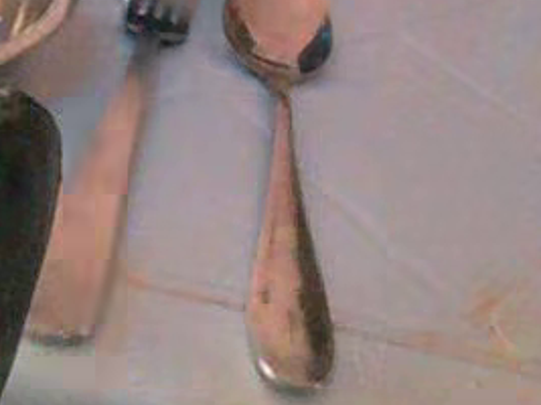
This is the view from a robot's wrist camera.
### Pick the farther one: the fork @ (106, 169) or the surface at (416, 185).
The surface at (416, 185)

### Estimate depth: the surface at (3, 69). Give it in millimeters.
About 177 mm

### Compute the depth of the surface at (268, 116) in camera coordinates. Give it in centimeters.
About 23.1 cm

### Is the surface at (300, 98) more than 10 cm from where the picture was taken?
Yes

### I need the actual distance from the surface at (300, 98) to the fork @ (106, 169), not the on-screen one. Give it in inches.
About 3.0 in

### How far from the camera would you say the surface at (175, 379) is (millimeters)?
About 150 mm

